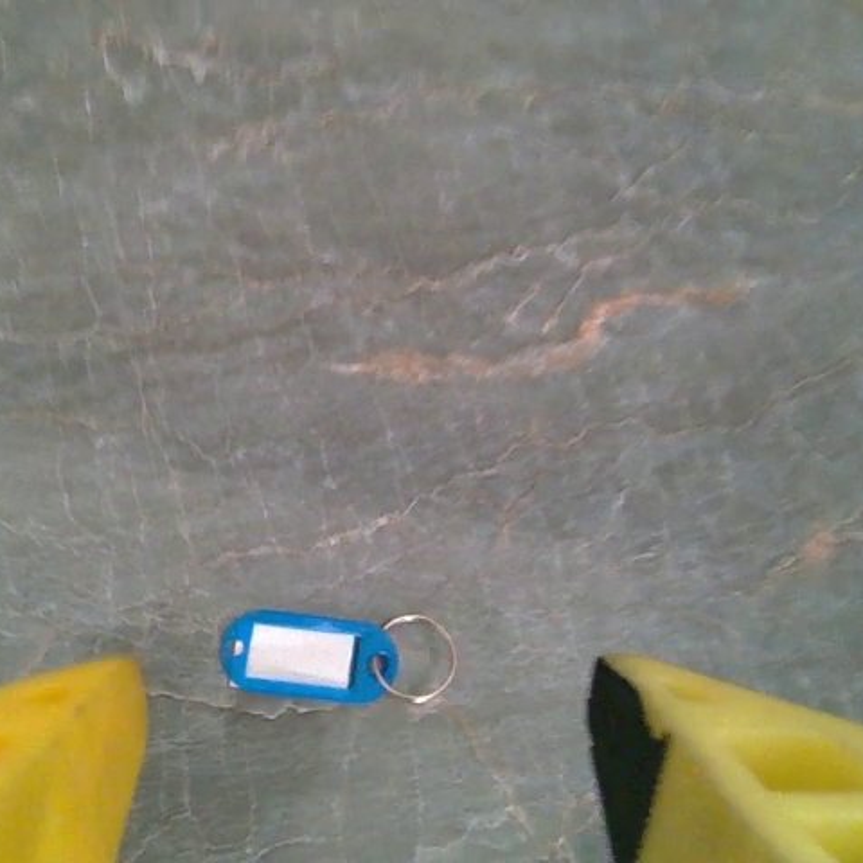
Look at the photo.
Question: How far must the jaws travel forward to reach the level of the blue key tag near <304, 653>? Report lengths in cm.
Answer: Roughly 7.7cm ahead of the tips.

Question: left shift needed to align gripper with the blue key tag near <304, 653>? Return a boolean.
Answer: true

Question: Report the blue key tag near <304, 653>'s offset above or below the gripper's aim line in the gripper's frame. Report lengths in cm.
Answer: It's 6.5cm down in the gripper's frame.

